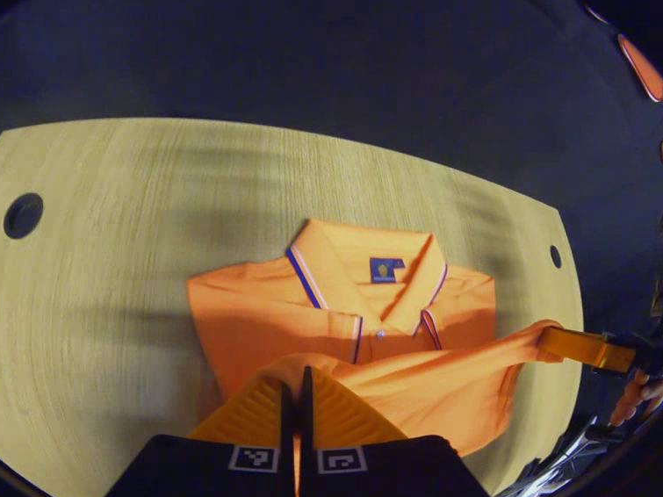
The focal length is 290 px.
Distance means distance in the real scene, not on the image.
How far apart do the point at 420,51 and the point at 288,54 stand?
119 millimetres

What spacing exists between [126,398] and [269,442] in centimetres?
17.4

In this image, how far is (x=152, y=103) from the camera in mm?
217

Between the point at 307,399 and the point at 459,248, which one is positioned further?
the point at 459,248

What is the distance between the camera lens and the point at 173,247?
0.217 meters

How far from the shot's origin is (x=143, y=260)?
202mm

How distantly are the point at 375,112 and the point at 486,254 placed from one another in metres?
0.259

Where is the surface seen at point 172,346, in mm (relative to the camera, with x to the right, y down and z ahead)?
(-125, 90, 186)

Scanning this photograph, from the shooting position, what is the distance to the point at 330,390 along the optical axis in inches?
4.58

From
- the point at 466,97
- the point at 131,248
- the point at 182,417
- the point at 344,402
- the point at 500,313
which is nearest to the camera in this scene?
the point at 344,402

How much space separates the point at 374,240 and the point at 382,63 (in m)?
0.201

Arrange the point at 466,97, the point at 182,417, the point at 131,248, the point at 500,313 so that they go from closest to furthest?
the point at 182,417
the point at 131,248
the point at 466,97
the point at 500,313

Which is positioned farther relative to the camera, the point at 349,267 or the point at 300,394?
the point at 349,267

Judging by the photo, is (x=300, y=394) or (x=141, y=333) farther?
(x=141, y=333)

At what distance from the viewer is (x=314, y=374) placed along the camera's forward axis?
131 millimetres

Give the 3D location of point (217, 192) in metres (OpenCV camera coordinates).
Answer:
(-0.110, -0.062, 0.252)

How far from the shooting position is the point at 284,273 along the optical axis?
24.1 cm

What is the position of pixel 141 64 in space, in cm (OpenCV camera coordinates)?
(-16.6, -19.7, 15.9)

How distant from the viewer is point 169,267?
0.209 metres

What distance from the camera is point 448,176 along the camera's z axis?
15.36 inches

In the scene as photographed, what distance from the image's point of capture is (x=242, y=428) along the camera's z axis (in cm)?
8.0

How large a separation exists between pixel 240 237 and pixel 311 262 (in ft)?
0.229

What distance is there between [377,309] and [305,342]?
78 millimetres
